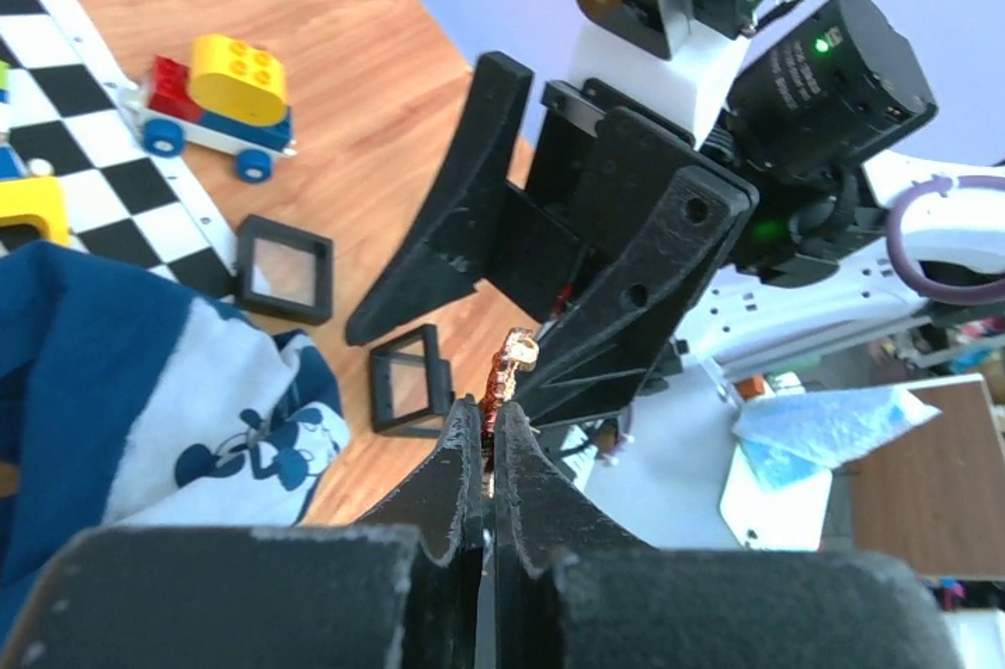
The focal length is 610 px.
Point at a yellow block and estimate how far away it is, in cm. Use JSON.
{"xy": [237, 76], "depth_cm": 39.2}
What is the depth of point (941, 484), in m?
3.16
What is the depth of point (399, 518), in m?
0.08
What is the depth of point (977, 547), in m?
2.91
